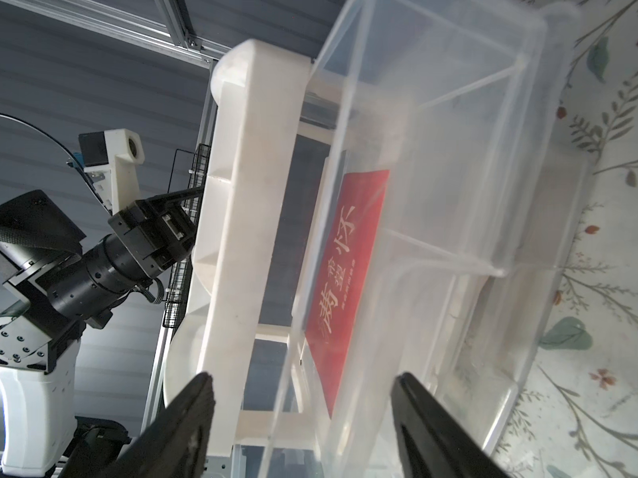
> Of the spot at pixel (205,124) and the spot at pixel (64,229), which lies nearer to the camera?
the spot at pixel (64,229)
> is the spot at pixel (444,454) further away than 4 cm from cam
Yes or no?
yes
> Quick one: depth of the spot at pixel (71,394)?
around 34.0 cm
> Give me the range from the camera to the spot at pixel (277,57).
around 14.1 cm
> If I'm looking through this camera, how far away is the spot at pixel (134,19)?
around 57.5 cm
